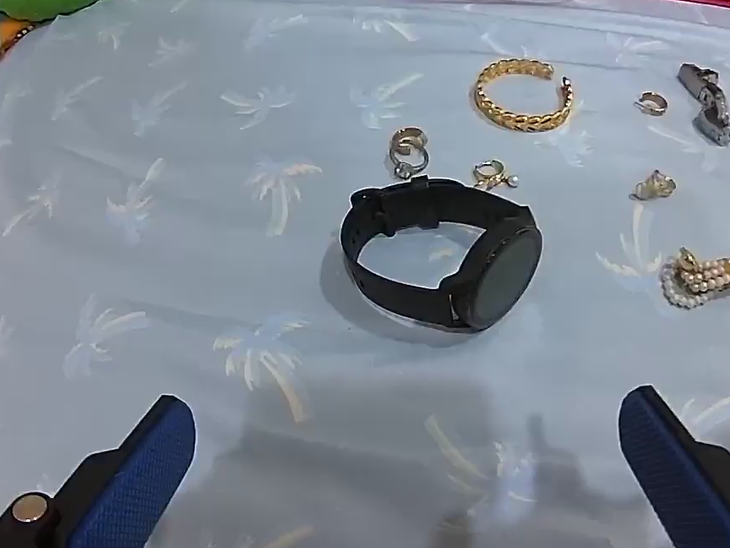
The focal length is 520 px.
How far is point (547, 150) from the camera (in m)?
0.266
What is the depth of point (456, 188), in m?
0.223
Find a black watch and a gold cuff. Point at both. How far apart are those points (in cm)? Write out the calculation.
Black watch: at (498, 267), depth ~ 18.4 cm
Gold cuff: at (521, 122), depth ~ 27.4 cm
Gap across the image ~ 8.1 cm
Depth gap = 27.4 - 18.4 = 9.0 cm
Distance = sqrt(gap across the image**2 + depth gap**2) = sqrt(8.1**2 + 9.0**2) = 12.1 cm
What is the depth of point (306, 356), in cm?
20.8
